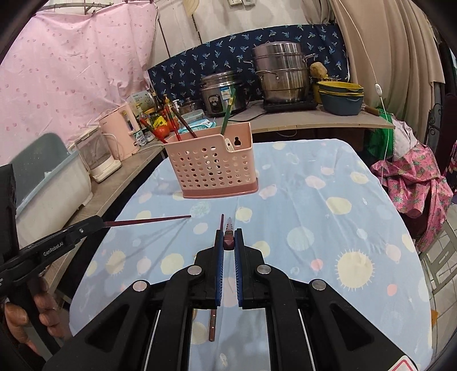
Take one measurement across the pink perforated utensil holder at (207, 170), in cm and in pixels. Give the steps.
Real size ≈ 15.9 cm
Opposite edges: (206, 129), (216, 197)
Size in the image = √((216 − 206)² + (197 − 129)²) = 69 px
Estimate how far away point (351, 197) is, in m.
0.30
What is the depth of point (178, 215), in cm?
38.7
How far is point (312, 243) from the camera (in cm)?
25.4
